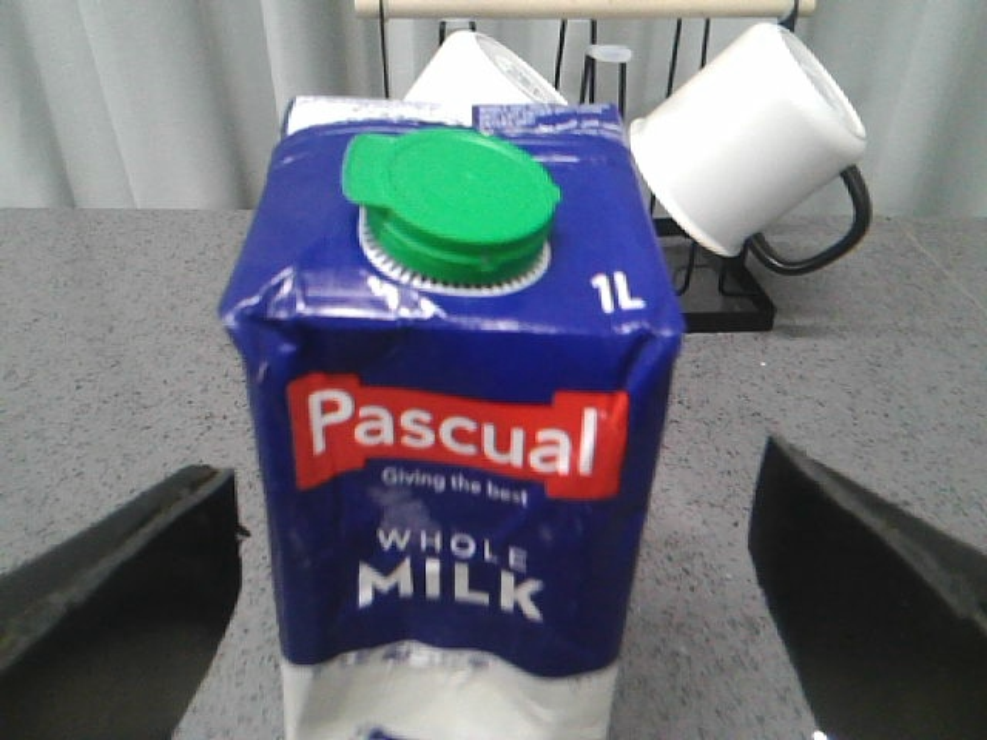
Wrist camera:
Does a 0.06 m opening suffice to grasp the cup at (762, 127) across its width?
Options: Yes | No
Answer:
No
